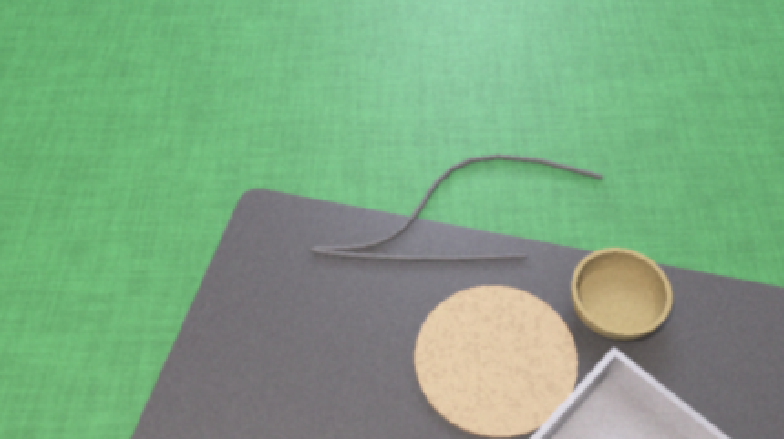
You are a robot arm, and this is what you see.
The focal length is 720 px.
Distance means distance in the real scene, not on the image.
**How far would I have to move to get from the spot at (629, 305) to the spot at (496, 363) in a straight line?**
9.3 cm

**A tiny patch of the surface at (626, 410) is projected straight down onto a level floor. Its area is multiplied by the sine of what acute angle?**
90 degrees

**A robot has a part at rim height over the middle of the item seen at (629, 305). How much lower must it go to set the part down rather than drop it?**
1.4 cm

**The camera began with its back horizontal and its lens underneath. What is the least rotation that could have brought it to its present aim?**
34 degrees

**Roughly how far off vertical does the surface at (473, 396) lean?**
90 degrees

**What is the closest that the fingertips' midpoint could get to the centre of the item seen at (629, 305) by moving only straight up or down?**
21.8 cm

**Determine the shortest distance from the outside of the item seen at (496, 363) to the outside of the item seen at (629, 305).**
0.9 cm

